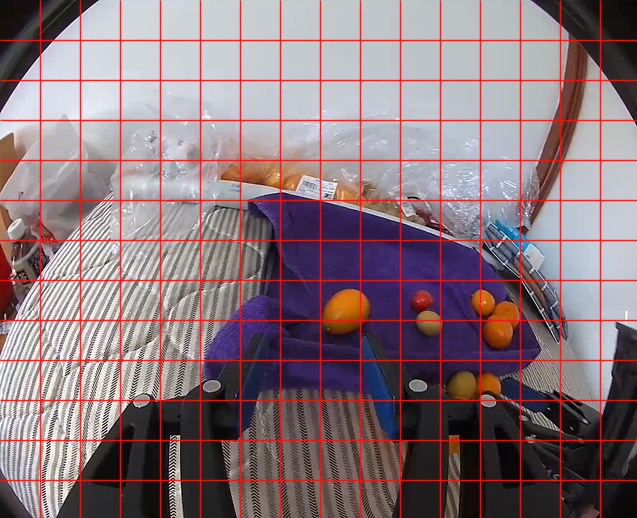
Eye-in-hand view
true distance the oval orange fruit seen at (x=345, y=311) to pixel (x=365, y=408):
72 mm
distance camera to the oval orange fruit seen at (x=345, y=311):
177 mm
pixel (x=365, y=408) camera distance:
152 mm
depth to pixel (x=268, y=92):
321 mm
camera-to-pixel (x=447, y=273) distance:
312 mm
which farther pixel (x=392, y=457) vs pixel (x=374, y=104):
pixel (x=374, y=104)
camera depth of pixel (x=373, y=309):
221 mm
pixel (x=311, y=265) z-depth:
244 mm
